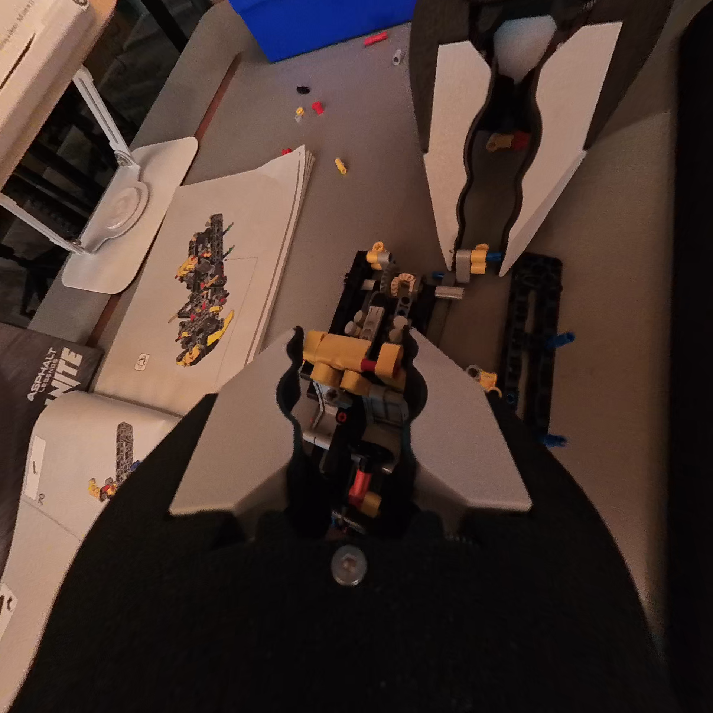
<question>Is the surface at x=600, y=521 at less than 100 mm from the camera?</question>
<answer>yep</answer>
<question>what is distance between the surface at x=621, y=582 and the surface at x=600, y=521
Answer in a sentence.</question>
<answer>It's about 11 mm.</answer>
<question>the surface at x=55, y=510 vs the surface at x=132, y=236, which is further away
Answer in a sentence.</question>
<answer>The surface at x=132, y=236 sits farther back.</answer>
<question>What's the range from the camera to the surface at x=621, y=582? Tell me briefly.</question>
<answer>About 51 mm from the camera.</answer>
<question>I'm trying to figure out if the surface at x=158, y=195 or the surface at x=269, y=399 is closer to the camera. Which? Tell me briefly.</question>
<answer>The surface at x=269, y=399, by the look of it.</answer>
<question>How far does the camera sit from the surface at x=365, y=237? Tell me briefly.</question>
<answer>233 mm, roughly.</answer>
